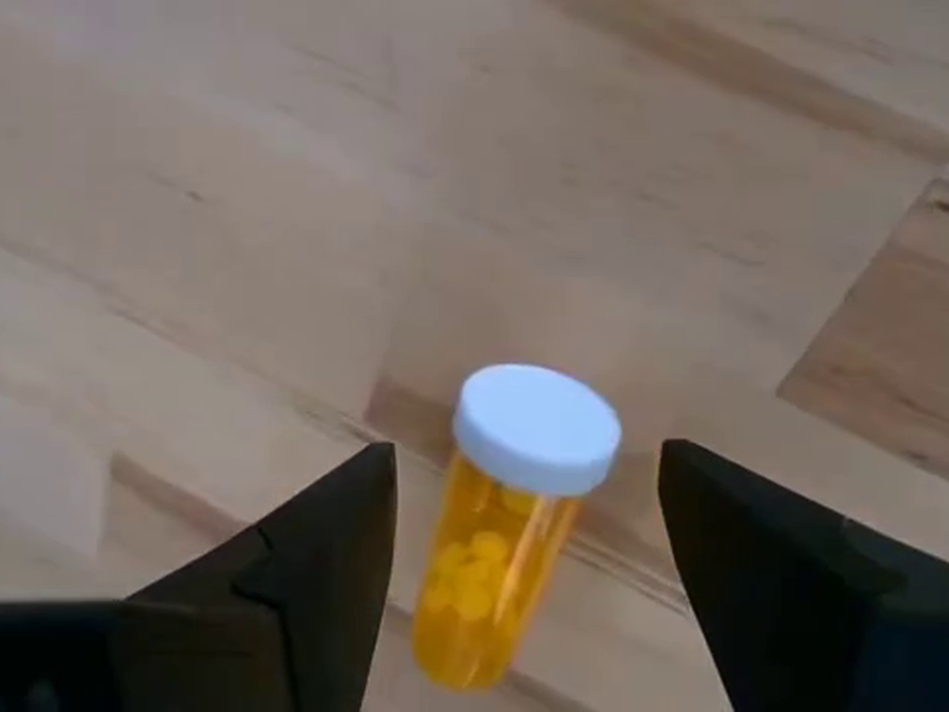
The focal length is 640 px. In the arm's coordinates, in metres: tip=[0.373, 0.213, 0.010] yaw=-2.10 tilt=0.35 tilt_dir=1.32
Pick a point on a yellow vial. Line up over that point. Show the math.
Yellow vial: pixel (536, 432)
Where the gripper would land: (539, 465)
Gap right in the picture ≈ -0.001 m
Gap up in the picture ≈ 0.009 m
Picture right, in the arm's axes = (cos(yaw), sin(yaw)) = (cos(-2.10), sin(-2.10)) = (-0.505, -0.863)
Picture up, in the arm's axes = (-sin(yaw), cos(yaw)) = (0.863, -0.505)
Move = gap right × picture right + gap up × picture up = -0.001 × (-0.505, -0.863) + 0.009 × (0.863, -0.505) = (0.008, -0.004) m
Goal = tip + move = (0.373, 0.213) + (0.008, -0.004) = (0.381, 0.209) m
Length of the move = √(0.008² + (-0.004)²) = 0.009 m
Already lined up (within 0.02 m)? 0.009 < 0.02, so yes
